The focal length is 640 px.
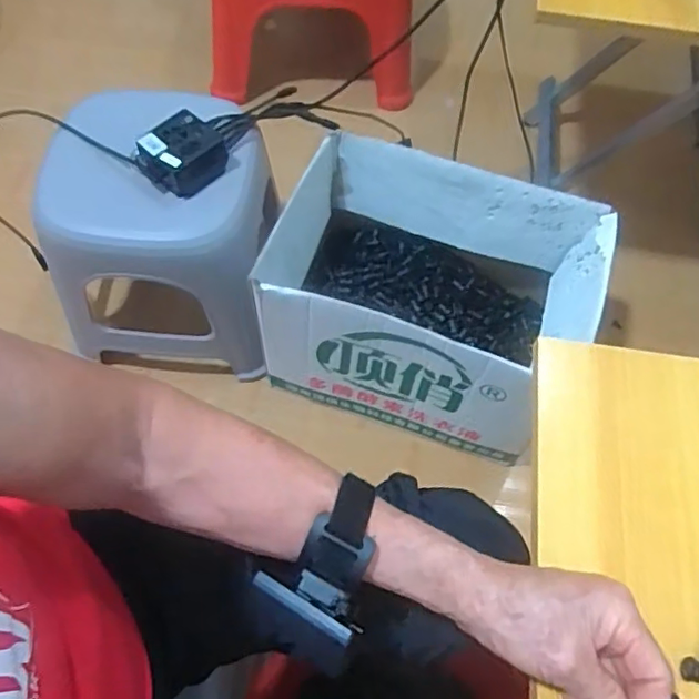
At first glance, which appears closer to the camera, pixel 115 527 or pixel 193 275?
pixel 115 527

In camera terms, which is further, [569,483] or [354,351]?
[354,351]

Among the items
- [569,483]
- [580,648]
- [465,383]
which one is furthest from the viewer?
[465,383]

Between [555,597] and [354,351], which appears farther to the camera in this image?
[354,351]

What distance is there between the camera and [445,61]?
134.4 cm

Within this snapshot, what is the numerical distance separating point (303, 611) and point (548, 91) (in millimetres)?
1107

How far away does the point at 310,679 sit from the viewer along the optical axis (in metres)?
0.762

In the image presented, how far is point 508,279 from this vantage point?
3.320 feet

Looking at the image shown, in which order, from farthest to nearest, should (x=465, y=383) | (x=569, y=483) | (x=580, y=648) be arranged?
(x=465, y=383), (x=569, y=483), (x=580, y=648)

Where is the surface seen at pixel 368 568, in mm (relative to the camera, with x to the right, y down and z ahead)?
(11, 119, 349)

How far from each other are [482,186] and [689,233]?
0.546m

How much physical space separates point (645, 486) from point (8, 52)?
1542mm

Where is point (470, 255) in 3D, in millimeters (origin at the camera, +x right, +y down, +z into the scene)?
(187, -144, 989)

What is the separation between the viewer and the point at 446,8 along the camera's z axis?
4.077 ft

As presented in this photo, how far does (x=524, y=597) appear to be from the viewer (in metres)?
0.329

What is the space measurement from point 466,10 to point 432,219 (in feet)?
1.841

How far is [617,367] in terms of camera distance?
0.461m

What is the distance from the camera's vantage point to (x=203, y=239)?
0.773m

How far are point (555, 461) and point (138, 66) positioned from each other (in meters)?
1.354

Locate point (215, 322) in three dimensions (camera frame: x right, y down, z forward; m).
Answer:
(-0.183, -0.037, 0.881)

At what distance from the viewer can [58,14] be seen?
1474mm

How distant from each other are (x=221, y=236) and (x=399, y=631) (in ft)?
1.705

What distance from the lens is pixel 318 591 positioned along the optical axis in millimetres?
363
